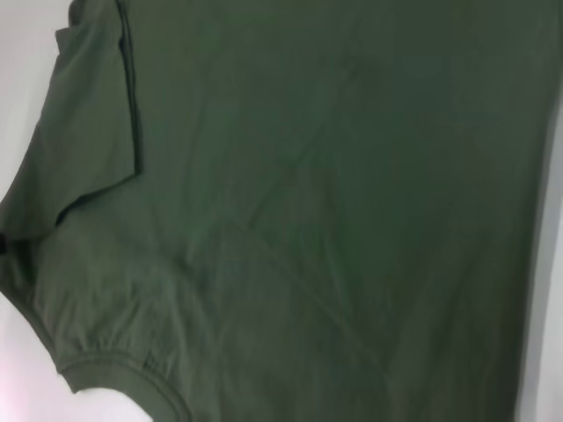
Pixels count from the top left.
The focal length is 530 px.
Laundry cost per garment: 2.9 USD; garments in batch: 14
(1) Which is further into the scene, the point at <71, 86> or the point at <308, 343>?
Solution: the point at <71, 86>
(2) Determine whether the point at <130, 56> is located at a distance greater than 60 cm from the camera. (Y/N)
Solution: N
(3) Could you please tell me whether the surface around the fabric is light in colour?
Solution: Yes, it is light.
(4) Distance of the shirt seen at <334, 221> from the lens? Round it.
Solution: 28 cm
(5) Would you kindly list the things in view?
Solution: A dark green shirt with a folded sleeve and a pale surface beneath it are in view.
(6) From where this photo was taken, how far away is the folded sleeve seen at <89, 115>? Round it.
Solution: 47 cm
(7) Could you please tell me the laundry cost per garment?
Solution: 2.9 USD
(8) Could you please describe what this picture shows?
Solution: The picture shows a close view of a dark green shirt laid out on a pale surface, with its neckline at the lower left and a sleeve folded over at the upper left.
